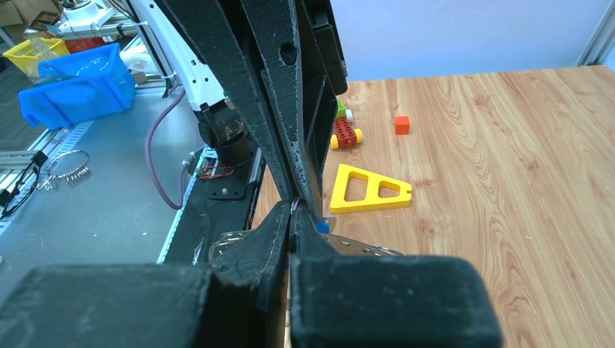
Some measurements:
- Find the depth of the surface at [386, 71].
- ~77.5 centimeters
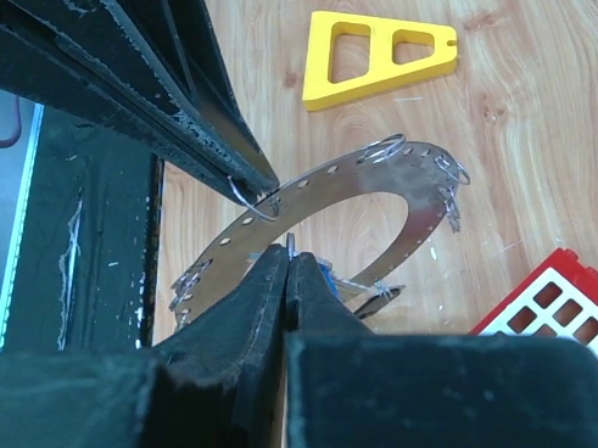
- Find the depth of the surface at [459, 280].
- ~35.7 centimeters
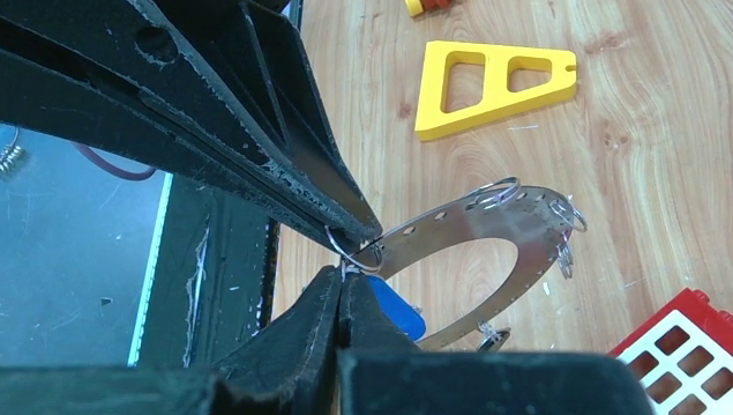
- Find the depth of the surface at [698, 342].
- ~26.1 centimeters
